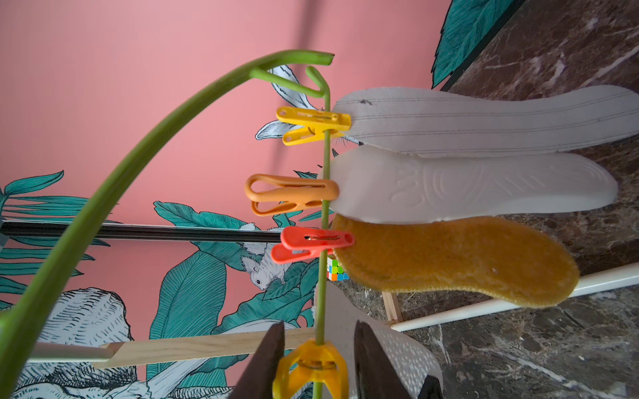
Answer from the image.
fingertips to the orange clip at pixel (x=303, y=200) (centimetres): 7
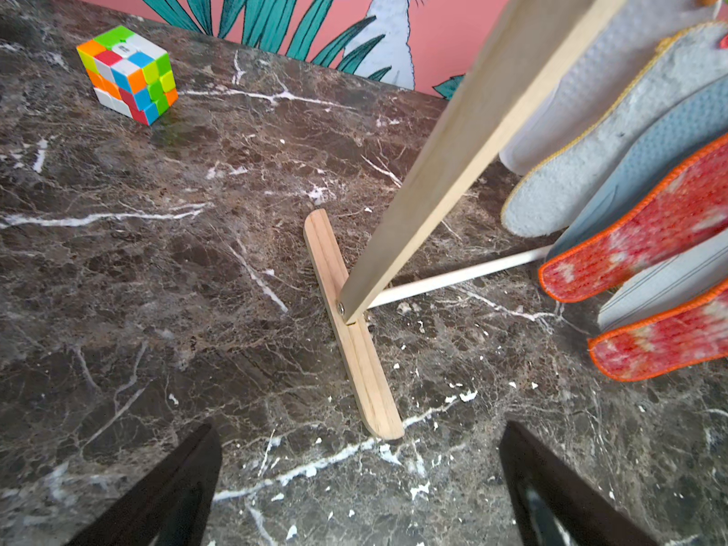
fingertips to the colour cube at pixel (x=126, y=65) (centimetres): 38
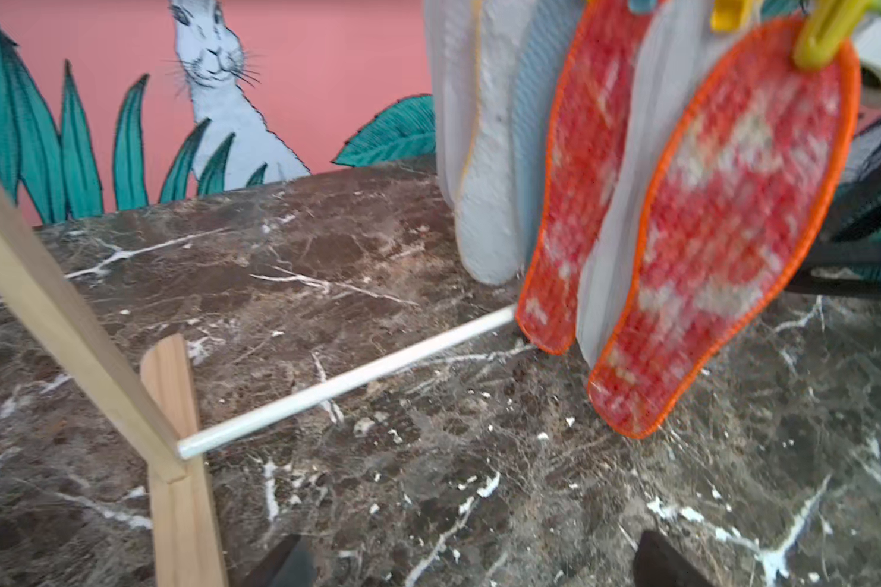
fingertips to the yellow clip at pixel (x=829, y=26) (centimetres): 21
